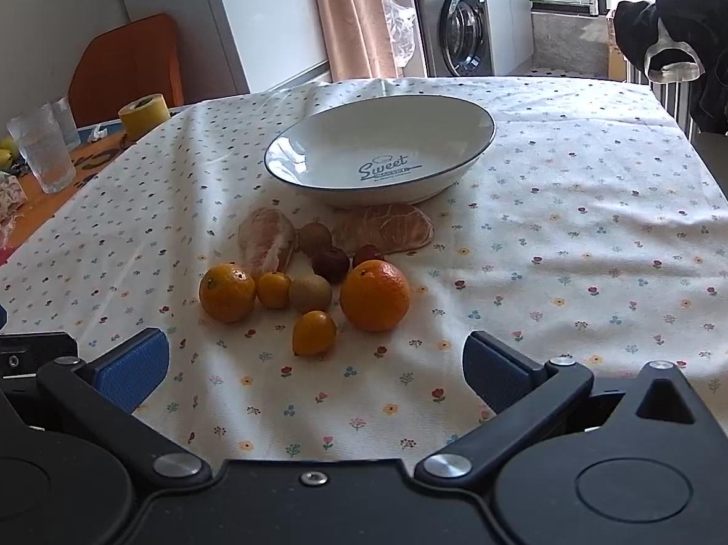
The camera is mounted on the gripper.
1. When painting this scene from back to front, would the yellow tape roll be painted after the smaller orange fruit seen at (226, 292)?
No.
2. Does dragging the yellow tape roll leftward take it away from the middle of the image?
Yes.
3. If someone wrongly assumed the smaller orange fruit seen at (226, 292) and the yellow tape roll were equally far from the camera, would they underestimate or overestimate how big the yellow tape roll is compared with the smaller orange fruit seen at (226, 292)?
Underestimate.
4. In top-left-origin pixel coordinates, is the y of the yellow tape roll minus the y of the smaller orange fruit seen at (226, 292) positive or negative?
Negative.
